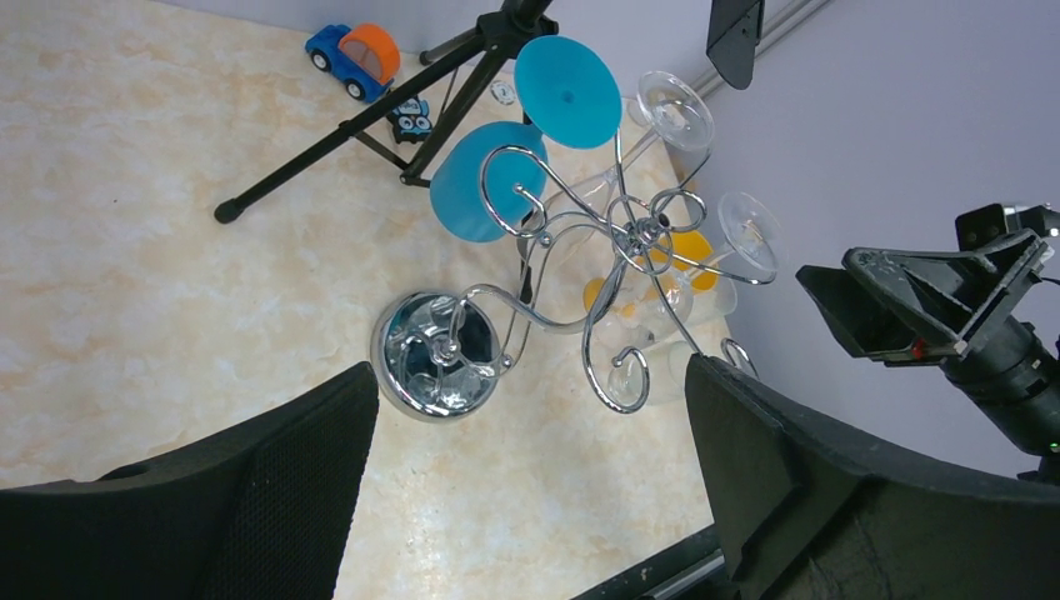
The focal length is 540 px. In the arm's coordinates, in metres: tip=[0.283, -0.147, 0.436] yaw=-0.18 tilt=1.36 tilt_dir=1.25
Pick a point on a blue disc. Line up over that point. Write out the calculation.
Blue disc: at (564, 81)
Where the gripper would land: (280, 499)
Error right in the picture: about 0.065 m
Error up in the picture: about 0.217 m
Picture right, in the arm's axes = (cos(yaw), sin(yaw)) = (cos(-0.18), sin(-0.18)) = (0.984, -0.179)
Picture up, in the arm's axes = (-sin(yaw), cos(yaw)) = (0.179, 0.984)
Move = error right * picture right + error up * picture up = 0.065 * (0.984, -0.179) + 0.217 * (0.179, 0.984) = (0.103, 0.202) m
Goal = tip + move = (0.283, -0.147) + (0.103, 0.202) = (0.386, 0.055) m
Length of the move = sqrt(0.103^2 + 0.202^2) = 0.227 m
Lined up before moving (within 0.02 m)? 0.227 >= 0.02, so no
